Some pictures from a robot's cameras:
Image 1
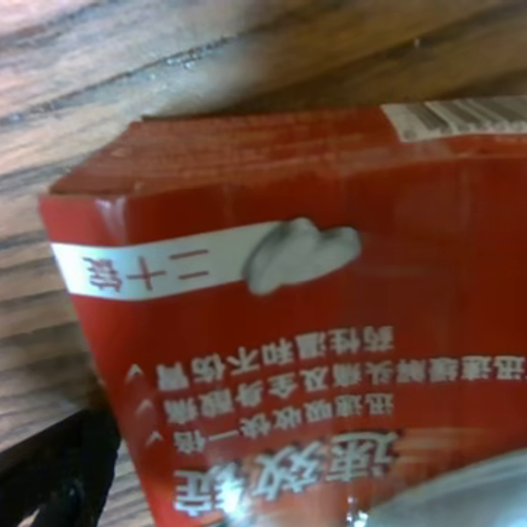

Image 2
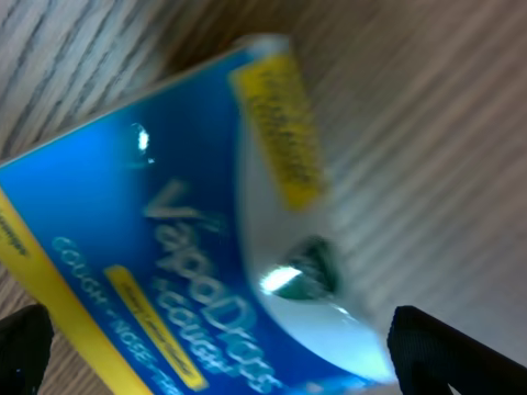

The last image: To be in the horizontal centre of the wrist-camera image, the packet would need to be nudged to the right.
